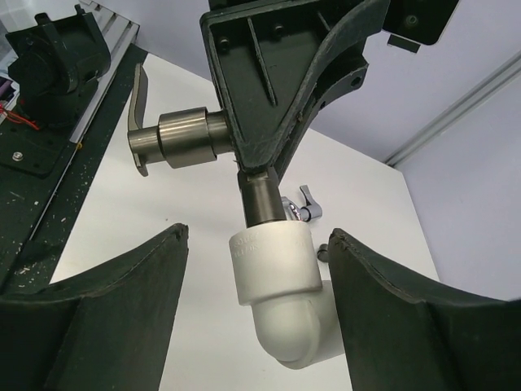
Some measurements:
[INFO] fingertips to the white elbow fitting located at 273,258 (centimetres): 3.1
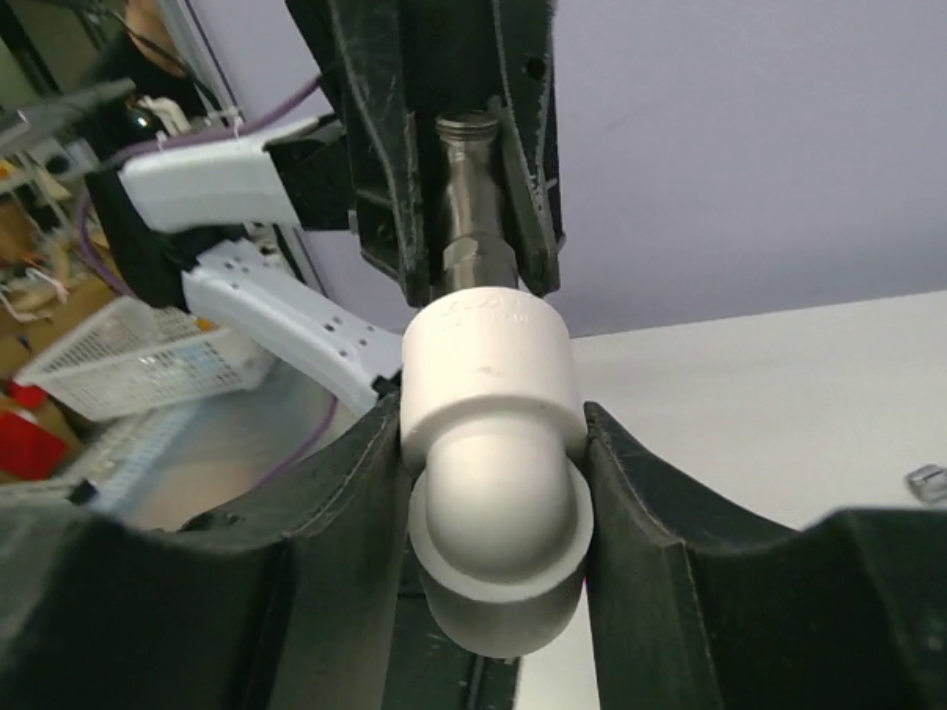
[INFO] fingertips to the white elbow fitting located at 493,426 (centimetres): 4.3
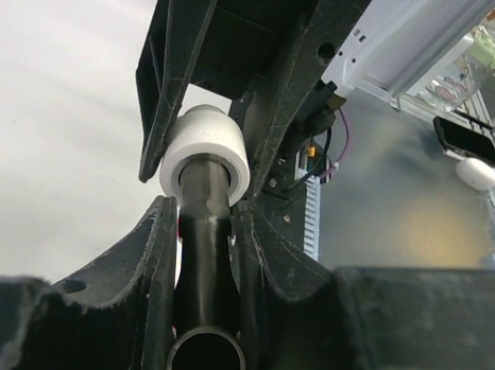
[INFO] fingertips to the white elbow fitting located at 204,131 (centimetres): 3.6
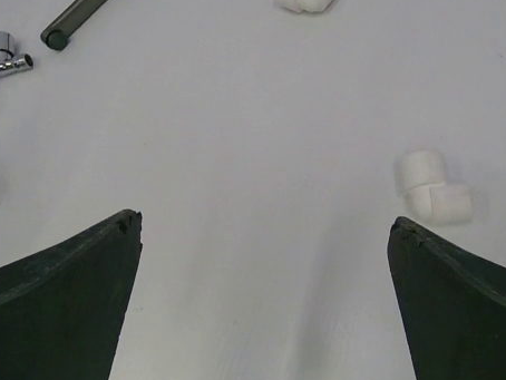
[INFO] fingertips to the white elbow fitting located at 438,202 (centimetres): 23.0
